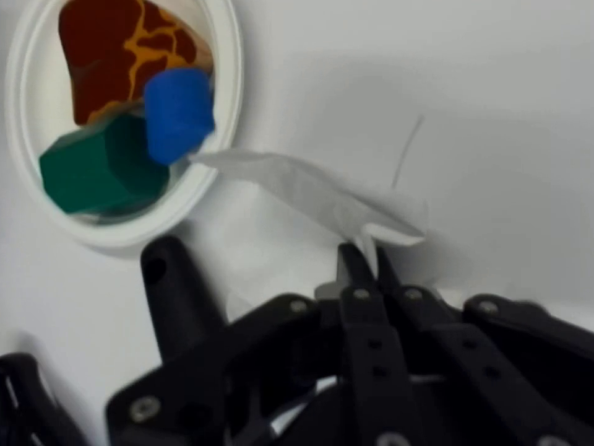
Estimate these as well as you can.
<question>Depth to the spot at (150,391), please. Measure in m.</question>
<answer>0.088</answer>
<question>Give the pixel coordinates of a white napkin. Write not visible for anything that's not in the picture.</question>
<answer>(304,189)</answer>
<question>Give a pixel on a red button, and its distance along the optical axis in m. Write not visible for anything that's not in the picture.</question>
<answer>not visible</answer>
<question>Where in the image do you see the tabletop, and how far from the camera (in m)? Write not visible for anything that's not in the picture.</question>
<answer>(546,154), 0.156 m</answer>
